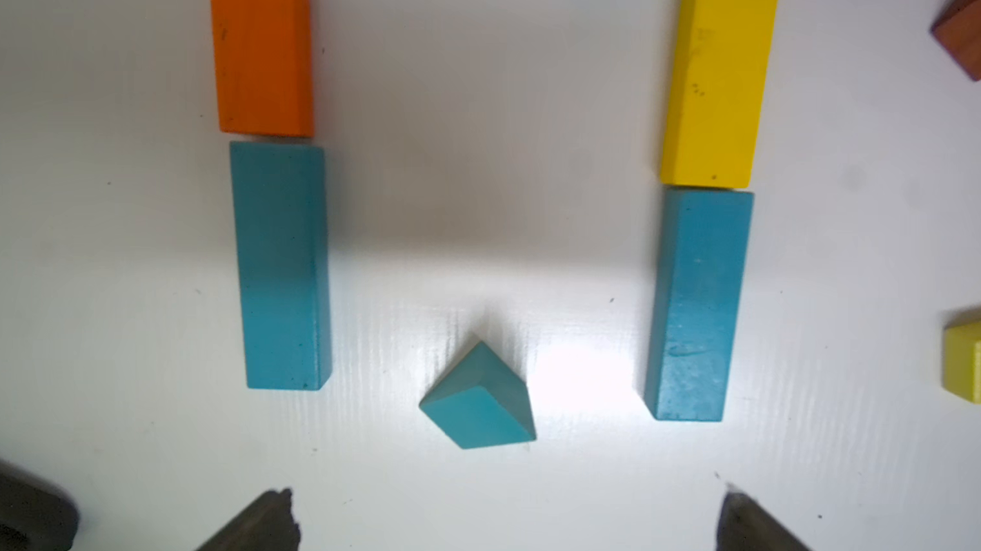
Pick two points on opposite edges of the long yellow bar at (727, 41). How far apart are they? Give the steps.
Actual size ≈ 3.2 cm
Edges: (677, 34), (769, 47)
Size in the image = √((769 − 677)² + (47 − 34)²) = 93 px
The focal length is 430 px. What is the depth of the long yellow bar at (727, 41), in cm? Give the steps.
Depth = focal length × actual size / size in the image = 430 × 3.2 / 93 = 14.8 cm
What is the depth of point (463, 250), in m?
0.18
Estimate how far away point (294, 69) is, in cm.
15.0
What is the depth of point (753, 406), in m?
0.20
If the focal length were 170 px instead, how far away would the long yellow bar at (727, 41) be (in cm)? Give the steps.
Depth = focal length × actual size / size in the image = 170 × 3.2 / 93 = 5.8 cm
